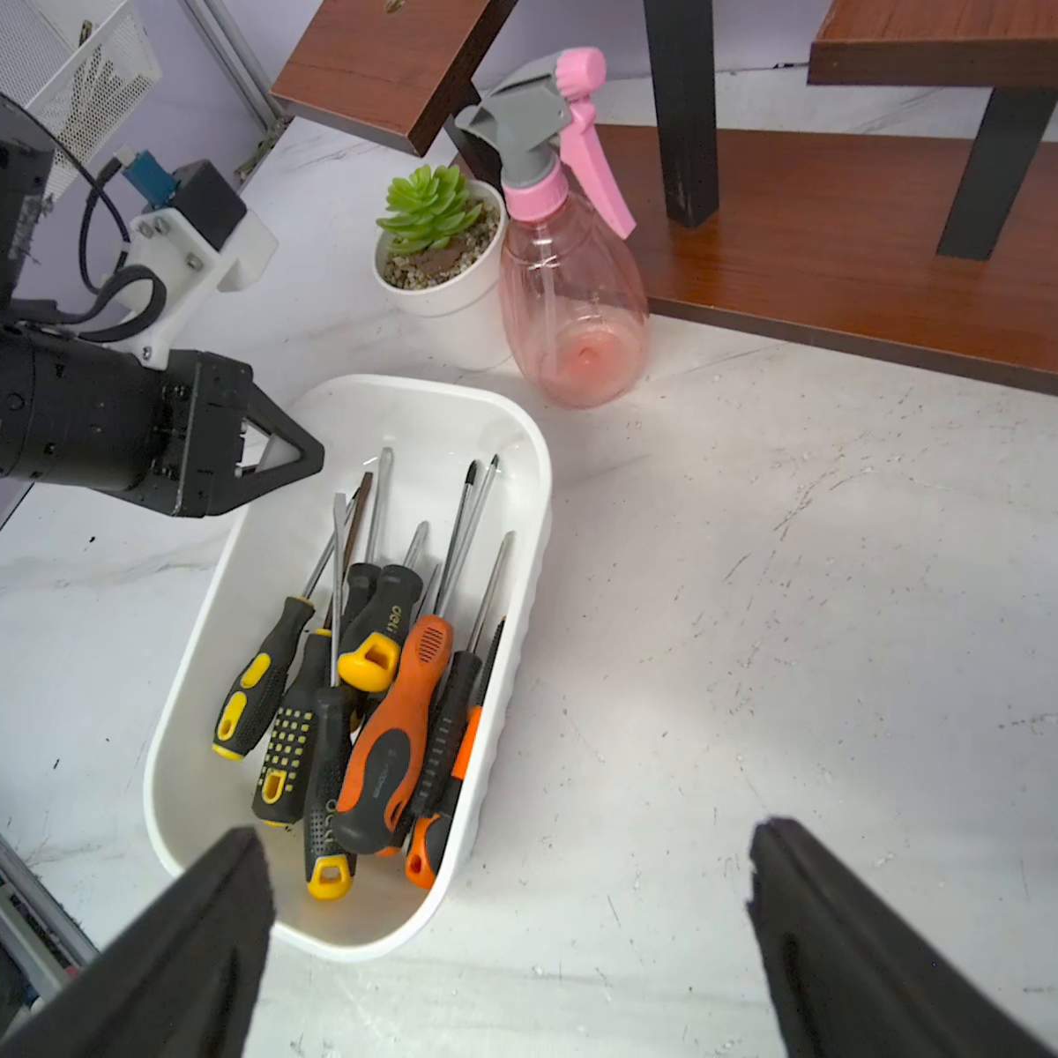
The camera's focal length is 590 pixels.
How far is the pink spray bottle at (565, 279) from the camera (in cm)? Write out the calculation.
Physical size ≈ 18.2 cm
Edges: (526, 65), (588, 406)
Size in pixels = √((588 - 526)² + (406 - 65)²) = 347 px
Depth = focal length × physical size / size in pixels = 590 × 18.2 / 347 = 30.9 cm
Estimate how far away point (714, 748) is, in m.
0.28
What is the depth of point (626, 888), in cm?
27.1
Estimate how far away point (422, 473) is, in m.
0.36
